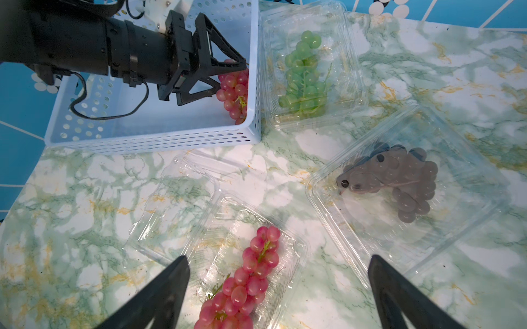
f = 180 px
Prompt: In the picture, is moving to the container at (462, 187) from the centre a move away from or towards the right edge?
Response: Towards

Prompt: Is the container at (462, 187) closer to the image's left edge than to its right edge?
Response: No

